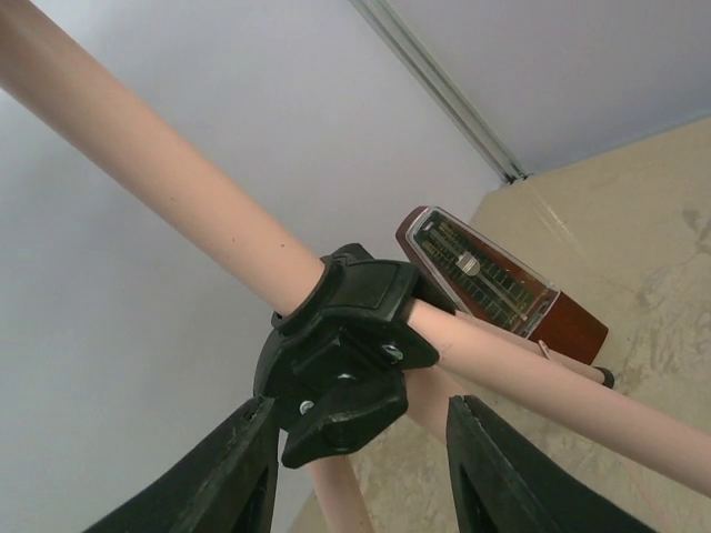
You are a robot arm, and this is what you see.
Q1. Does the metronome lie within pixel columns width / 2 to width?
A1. Yes

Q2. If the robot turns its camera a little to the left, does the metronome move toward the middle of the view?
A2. No

